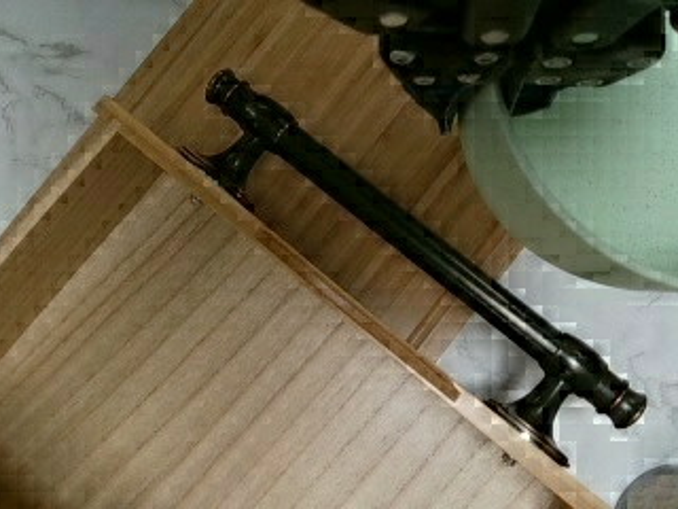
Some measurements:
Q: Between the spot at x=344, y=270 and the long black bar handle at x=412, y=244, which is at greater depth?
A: the spot at x=344, y=270
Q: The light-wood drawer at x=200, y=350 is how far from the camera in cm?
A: approx. 43.6 centimeters
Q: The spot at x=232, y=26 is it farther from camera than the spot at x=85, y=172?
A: yes
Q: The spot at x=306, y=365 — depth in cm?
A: approx. 43.2 centimeters
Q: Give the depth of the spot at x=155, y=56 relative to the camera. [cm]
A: approx. 47.7 centimeters
